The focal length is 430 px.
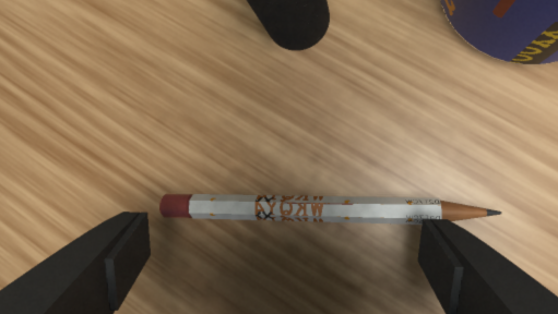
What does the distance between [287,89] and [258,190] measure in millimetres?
43

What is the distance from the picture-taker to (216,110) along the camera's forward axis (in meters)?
0.183

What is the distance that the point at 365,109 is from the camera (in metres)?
0.171

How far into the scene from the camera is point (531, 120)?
6.23 inches

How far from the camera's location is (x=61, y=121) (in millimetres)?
198

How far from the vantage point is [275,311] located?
0.566 ft

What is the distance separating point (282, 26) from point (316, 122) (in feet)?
0.138

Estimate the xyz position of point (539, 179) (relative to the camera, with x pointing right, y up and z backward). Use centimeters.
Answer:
(9.5, -0.8, -15.6)

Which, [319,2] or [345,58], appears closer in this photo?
[319,2]

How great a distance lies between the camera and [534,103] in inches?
6.23

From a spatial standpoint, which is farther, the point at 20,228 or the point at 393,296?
the point at 20,228

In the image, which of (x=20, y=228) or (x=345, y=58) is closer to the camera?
(x=345, y=58)

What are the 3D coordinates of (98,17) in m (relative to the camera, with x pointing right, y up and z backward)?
(-0.082, 0.063, -0.198)

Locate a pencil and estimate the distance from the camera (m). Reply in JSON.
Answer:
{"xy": [317, 208], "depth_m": 0.163}

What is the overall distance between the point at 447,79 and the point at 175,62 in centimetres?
11.3

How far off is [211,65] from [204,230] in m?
0.070

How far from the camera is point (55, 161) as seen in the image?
19.7 cm

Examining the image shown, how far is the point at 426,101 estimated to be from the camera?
0.166m
